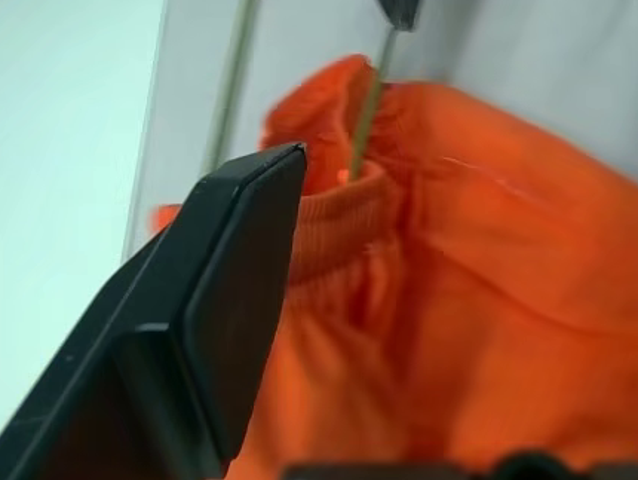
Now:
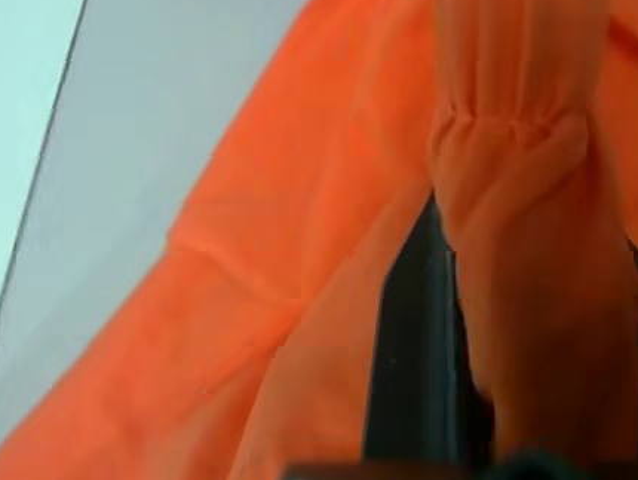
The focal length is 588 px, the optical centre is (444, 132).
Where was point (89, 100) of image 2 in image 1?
hidden
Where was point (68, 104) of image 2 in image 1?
hidden
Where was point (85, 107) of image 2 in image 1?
hidden
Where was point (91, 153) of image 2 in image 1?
hidden
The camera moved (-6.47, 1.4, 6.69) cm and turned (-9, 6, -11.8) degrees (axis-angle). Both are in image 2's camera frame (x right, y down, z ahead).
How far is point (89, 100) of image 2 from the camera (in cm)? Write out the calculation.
In image 1: hidden, so can't triangulate
Depth by eye ≈ 30.3 cm
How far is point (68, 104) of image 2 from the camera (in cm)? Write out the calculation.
In image 1: hidden, so can't triangulate
Depth by eye ≈ 30.5 cm
